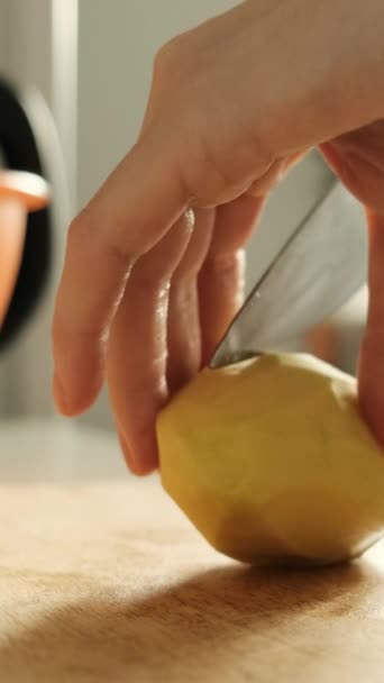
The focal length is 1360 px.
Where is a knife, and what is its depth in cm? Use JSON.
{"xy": [301, 280], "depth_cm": 38.4}
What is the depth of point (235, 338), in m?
0.367
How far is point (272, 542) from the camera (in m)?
0.345
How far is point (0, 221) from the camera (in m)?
0.443
